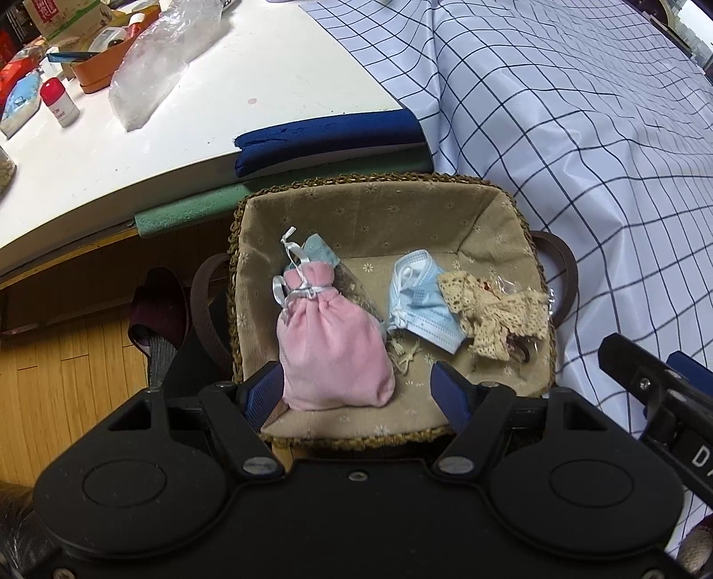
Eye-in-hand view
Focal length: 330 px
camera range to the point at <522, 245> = 10 in
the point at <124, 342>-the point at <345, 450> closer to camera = the point at <345, 450>
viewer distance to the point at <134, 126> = 11 in
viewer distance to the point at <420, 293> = 10 in
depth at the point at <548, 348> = 9 in
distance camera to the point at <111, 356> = 19 in
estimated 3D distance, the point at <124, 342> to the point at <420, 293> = 21 in
